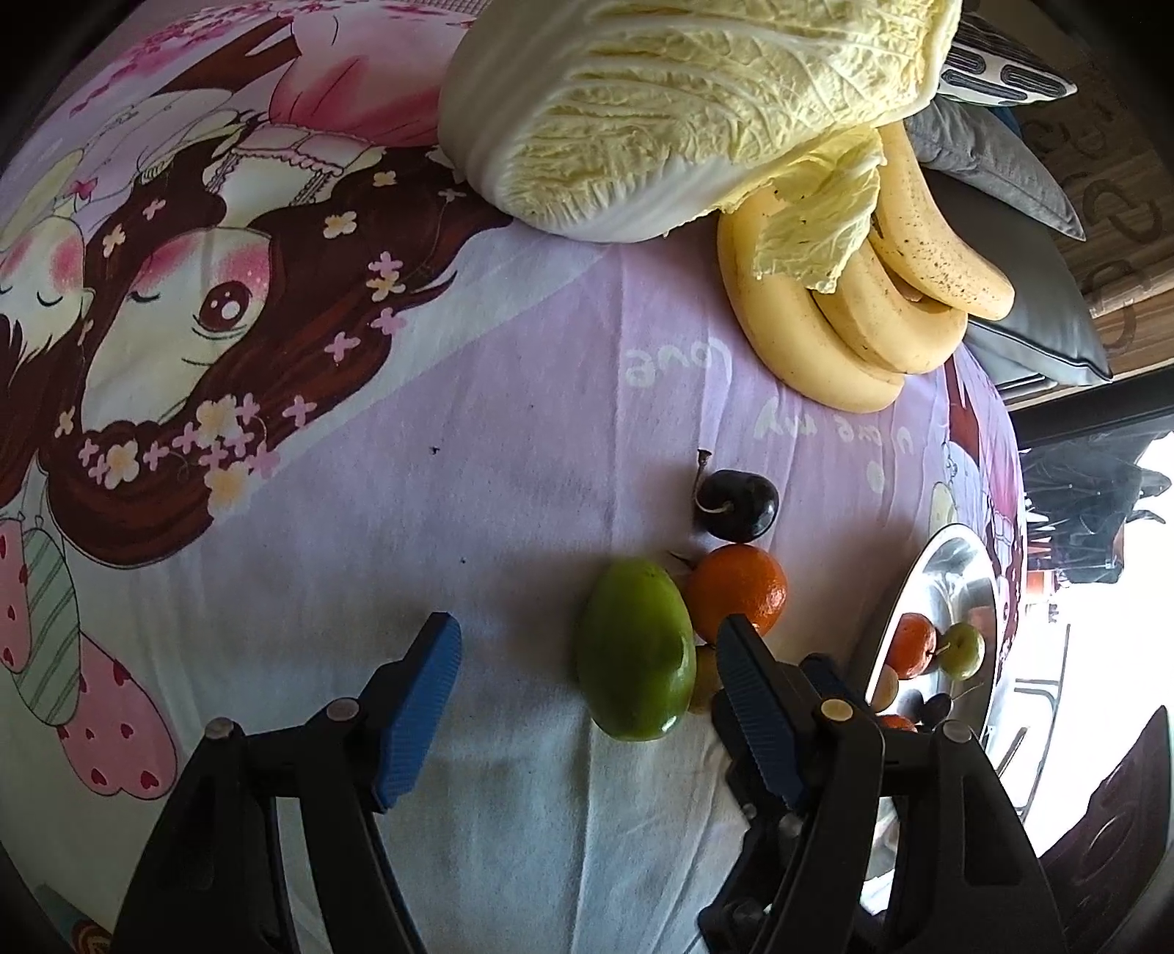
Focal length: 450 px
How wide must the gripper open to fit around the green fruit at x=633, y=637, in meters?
My estimate is 0.035 meters.
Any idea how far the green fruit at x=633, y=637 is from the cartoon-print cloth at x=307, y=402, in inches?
About 4.7 inches.
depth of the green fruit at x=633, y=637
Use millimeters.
Roughly 122 millimeters.
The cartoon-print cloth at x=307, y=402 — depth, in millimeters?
Maybe 115 millimeters.
